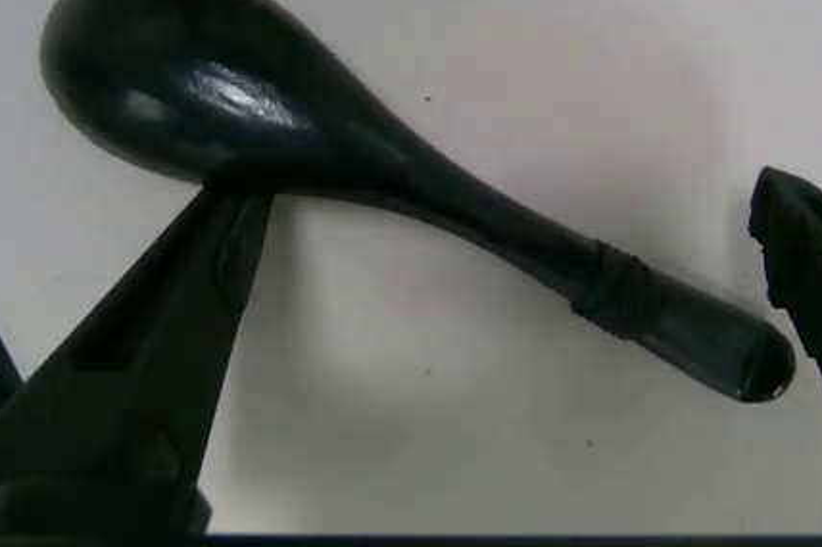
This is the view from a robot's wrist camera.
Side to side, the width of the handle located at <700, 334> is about 1.3 cm.
